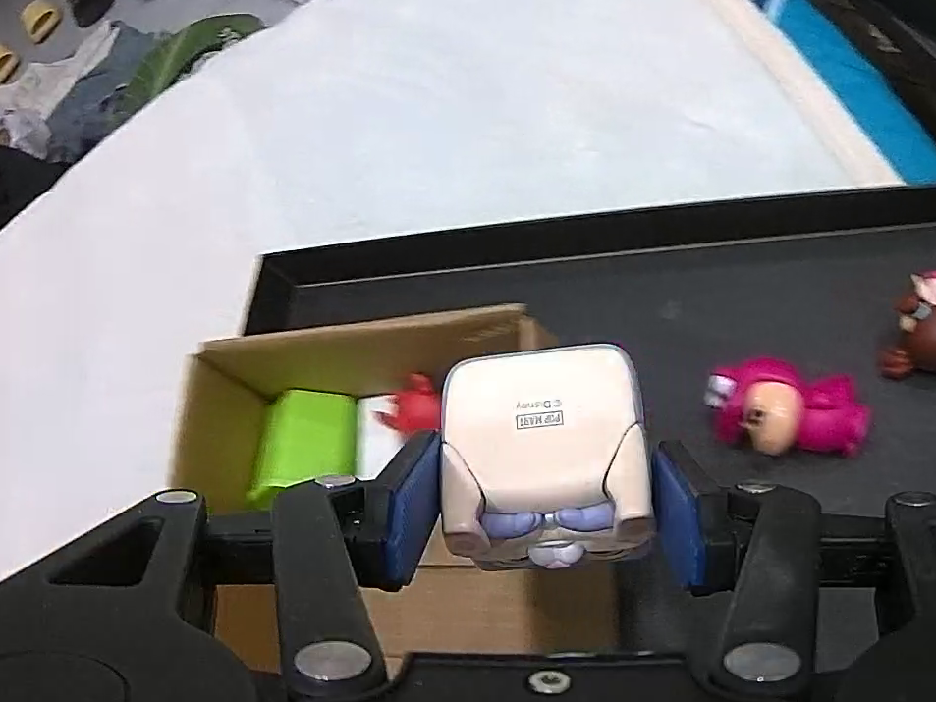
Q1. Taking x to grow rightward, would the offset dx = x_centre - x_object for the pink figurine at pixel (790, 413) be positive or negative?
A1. Negative.

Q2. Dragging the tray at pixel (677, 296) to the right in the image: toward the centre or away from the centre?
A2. Away from the centre.

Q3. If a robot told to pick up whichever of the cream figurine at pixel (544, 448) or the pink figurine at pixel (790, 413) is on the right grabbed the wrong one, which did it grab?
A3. The cream figurine.

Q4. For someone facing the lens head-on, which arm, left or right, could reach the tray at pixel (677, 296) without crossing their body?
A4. Left.

